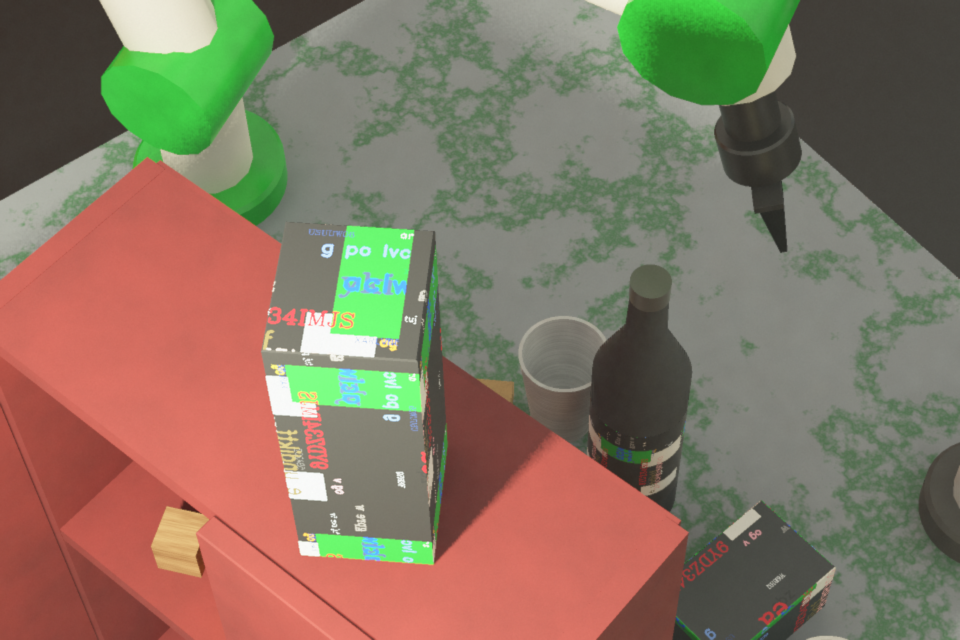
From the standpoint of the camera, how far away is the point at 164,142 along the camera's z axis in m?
1.670

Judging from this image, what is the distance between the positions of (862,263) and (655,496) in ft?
1.125

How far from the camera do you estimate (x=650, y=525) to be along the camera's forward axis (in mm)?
1023

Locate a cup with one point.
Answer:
[560,366]

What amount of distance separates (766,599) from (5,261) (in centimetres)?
76.3

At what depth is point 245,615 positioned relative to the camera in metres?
1.070

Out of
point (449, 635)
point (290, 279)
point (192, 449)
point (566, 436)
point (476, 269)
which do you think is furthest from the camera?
point (476, 269)

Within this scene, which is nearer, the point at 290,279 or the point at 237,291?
the point at 290,279

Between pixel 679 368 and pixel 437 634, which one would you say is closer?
pixel 437 634

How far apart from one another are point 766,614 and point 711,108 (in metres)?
0.574

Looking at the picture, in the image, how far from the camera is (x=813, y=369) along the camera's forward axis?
1672 millimetres

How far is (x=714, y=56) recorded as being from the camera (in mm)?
1297

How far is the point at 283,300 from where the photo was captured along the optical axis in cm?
87.1

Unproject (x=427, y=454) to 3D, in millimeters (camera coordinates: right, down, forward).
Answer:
(-26, 66, 932)

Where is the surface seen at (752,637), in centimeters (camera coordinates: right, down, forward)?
(20.7, 24.1, 145.4)

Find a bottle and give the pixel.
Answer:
(641, 393)

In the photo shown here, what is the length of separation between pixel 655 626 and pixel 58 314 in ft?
1.269

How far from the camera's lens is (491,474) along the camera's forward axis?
104.3 centimetres

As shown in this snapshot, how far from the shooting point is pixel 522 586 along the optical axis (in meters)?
1.004
